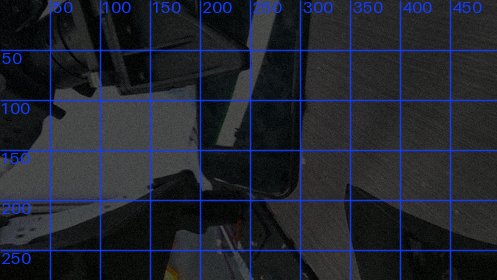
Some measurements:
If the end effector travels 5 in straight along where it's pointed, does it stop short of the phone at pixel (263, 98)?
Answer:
Nope
